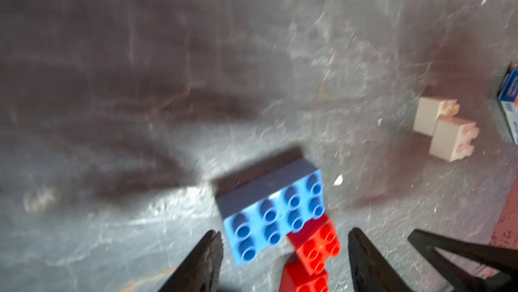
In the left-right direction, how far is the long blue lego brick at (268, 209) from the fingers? Left 0.9cm
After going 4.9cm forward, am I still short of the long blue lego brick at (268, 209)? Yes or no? No
